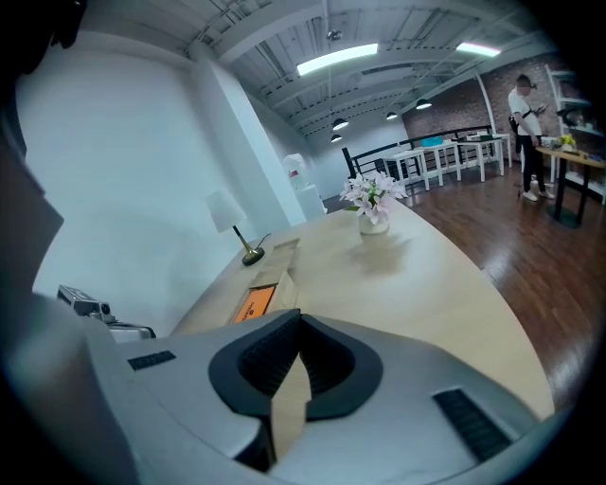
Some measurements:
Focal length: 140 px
Could you figure out which of the pack @ (254, 303) and the point at (273, 125) is farther away?
Answer: the point at (273, 125)
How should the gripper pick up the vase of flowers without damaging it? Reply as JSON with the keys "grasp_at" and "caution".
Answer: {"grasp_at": "the body of the vase, below the blooms", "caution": "grip gently, keep it upright and avoid crushing the petals"}
Is the point at (270, 294) less than 0.2 meters away from where the picture was taken? Return a boolean.
Answer: false
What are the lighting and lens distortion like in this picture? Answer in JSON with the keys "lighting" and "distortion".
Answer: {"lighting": "bright indoor light, with glowing strip lights on the ceiling", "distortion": "strong fisheye curving with dark corners"}
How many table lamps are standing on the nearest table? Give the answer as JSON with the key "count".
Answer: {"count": 1}
